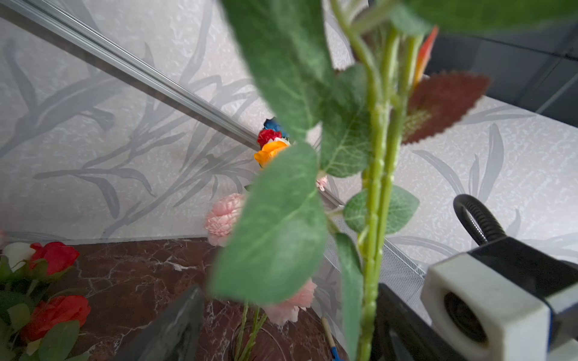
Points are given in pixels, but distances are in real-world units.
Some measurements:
**How far is it from the point at [135, 211] over to the point at [85, 193]?**
4.6 inches

**whether the point at [497, 265] is farther from the viewer than the point at [93, 50]
Yes or no?**
No

**Calculate the distance from the point at [497, 265] to the point at [93, 50].**
19.1 inches

**From this vantage point, how far off is the point at [191, 324]?**
3.3 inches

**What's the depth to the point at [493, 160]?**
25.5 inches

**What's the depth to the point at [135, 211]?**
21.1 inches

**depth from camera for the point at [85, 193]**
17.2 inches

**Depth reading at the point at [452, 161]?**
27.5 inches

